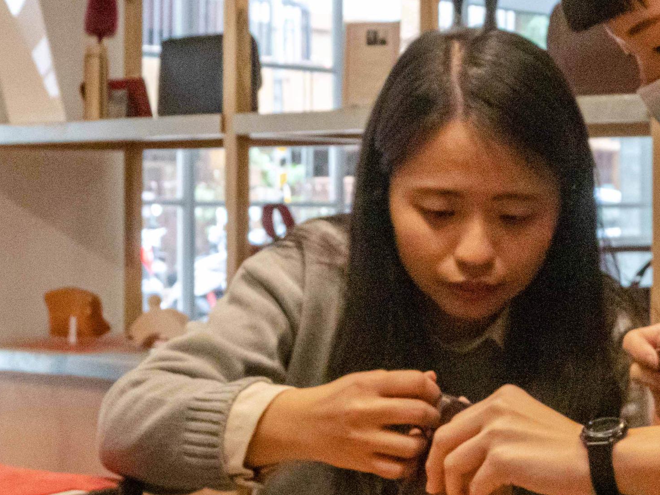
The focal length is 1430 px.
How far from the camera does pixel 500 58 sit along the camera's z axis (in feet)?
5.33

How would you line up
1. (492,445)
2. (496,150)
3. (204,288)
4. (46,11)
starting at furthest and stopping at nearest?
(204,288) > (46,11) > (496,150) > (492,445)

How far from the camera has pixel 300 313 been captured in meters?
1.82

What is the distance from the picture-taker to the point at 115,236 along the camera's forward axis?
12.6ft

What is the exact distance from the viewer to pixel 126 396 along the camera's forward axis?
1.68 m

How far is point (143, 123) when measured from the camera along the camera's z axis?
3.13m

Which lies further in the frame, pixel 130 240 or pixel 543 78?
pixel 130 240

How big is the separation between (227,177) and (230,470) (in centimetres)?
149

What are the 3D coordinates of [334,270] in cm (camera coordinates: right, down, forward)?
(1, 3, 183)

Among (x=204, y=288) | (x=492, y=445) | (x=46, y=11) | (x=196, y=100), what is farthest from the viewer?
(x=204, y=288)

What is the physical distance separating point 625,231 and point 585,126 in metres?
9.38

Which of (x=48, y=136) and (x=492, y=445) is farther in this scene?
(x=48, y=136)

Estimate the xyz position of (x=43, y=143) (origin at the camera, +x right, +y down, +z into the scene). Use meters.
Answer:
(-0.65, -0.24, 3.42)

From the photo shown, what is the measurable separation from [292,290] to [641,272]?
128 centimetres

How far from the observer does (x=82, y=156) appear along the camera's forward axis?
3785mm

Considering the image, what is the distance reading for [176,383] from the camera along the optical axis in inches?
64.7

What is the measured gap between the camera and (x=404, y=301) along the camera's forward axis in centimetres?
171

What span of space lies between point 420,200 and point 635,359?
371 mm

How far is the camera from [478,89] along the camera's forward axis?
161cm

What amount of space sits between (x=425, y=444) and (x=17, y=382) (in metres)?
2.27

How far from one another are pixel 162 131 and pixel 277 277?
1.33m

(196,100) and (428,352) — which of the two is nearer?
(428,352)

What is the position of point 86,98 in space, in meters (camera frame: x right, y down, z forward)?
(-0.55, -0.34, 3.38)
